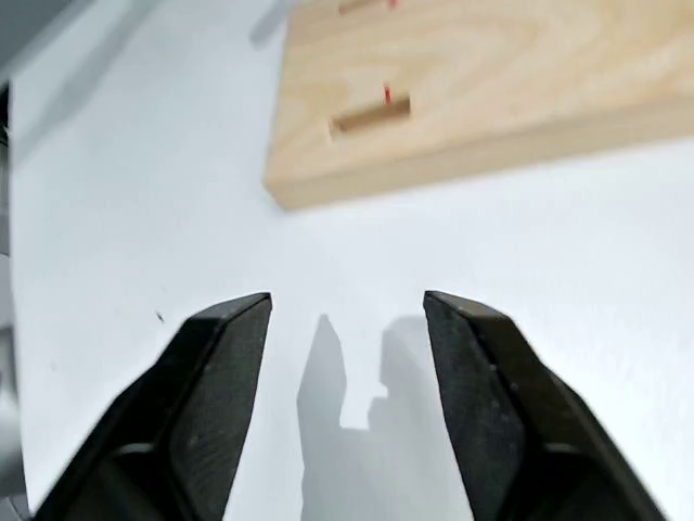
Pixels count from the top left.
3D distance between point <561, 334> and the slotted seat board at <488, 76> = 11.2 cm.
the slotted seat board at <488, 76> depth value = 14.3 cm.
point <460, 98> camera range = 14.5 cm.
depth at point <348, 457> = 12.8 cm.
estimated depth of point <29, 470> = 19.8 cm.
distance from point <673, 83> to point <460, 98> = 7.4 cm.
